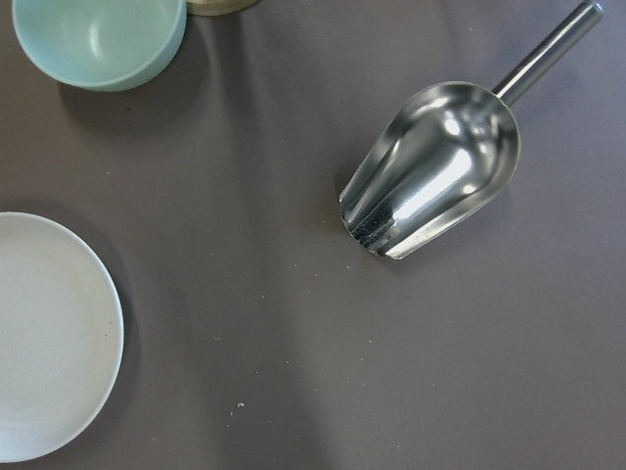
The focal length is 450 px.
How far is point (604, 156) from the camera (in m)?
0.370
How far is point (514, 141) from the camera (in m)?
0.331
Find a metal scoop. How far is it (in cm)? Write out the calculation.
Pixel: (434, 177)
Edges: (431, 86), (519, 156)
Size in pixels = sqrt((519 - 431)^2 + (156 - 86)^2) = 112 px
True size: about 8.3 cm
Distance from the camera = focal length * true size / size in pixels = 450 * 8.3 / 112 = 33.3 cm
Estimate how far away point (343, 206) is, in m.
0.367
